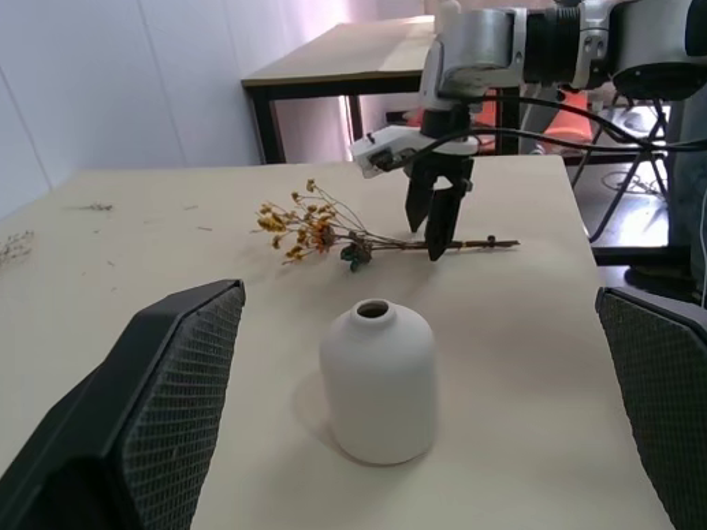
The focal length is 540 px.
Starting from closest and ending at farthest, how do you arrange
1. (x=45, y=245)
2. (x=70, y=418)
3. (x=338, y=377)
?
(x=70, y=418)
(x=338, y=377)
(x=45, y=245)

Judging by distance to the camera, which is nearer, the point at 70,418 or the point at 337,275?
the point at 70,418

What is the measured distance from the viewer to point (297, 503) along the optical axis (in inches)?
12.19

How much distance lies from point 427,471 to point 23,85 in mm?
816

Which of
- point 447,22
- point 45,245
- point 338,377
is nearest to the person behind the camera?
point 338,377

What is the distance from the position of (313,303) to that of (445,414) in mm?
181

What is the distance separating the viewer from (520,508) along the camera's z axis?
286 mm

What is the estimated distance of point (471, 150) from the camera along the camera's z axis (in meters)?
0.458

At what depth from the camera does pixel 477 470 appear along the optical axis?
1.022ft

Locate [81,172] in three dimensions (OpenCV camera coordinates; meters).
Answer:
(-0.446, -0.152, 0.907)

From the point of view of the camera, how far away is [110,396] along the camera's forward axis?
0.212 ft

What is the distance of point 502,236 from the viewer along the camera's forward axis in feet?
1.825

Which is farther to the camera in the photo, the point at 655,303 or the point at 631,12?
the point at 631,12

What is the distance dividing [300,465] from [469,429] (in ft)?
0.356

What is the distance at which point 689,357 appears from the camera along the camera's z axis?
2.78 inches

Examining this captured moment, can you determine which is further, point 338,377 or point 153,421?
point 338,377

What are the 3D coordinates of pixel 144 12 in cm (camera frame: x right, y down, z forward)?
(-38.0, -46.1, 99.8)

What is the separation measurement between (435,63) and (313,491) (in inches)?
13.47

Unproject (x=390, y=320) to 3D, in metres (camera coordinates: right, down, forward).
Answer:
(0.021, 0.031, 0.299)

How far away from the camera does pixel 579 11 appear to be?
0.407 m

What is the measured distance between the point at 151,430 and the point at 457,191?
44.2 cm

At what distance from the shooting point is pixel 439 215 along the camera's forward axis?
0.497 m

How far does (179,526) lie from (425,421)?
0.839ft
